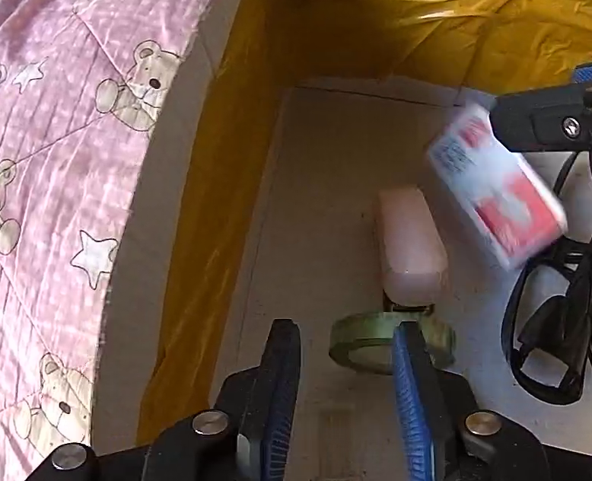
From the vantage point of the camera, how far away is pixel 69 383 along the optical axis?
20.9 centimetres

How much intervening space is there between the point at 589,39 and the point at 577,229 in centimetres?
9.3

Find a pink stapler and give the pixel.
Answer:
(409, 246)

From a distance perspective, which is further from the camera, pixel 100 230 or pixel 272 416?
pixel 100 230

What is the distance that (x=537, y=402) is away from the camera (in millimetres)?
188

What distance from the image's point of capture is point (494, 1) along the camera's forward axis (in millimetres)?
162

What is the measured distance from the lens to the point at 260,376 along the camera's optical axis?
0.312ft

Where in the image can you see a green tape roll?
(383,345)

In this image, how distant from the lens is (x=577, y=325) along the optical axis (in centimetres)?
17.6

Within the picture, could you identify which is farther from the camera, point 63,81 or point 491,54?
point 63,81

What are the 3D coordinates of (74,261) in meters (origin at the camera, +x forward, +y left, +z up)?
(0.228, 0.117, -0.012)

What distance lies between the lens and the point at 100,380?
9.4 centimetres

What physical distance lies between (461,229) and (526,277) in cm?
4.0

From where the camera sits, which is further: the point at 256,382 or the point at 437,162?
the point at 437,162

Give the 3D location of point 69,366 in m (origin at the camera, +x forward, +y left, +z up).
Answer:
(0.212, 0.116, -0.064)

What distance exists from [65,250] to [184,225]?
12.9 cm

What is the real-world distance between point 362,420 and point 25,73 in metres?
0.277

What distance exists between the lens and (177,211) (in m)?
0.131

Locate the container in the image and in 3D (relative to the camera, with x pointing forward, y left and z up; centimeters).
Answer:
(230,1), at (13.5, 2.2, 7.6)

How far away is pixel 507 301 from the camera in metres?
0.201
